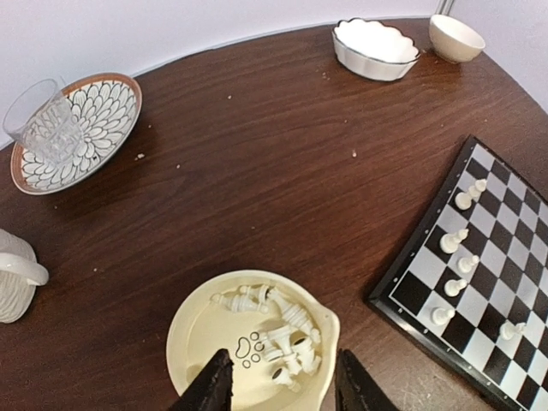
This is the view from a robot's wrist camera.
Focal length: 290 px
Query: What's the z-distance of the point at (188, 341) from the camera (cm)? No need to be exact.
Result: 22 cm
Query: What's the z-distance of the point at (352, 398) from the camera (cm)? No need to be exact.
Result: 7 cm
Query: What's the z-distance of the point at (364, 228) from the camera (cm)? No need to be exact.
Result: 28 cm
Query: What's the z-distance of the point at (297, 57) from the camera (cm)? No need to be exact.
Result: 41 cm
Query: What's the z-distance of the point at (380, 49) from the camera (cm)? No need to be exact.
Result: 42 cm
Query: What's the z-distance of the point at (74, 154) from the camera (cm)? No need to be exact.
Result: 29 cm
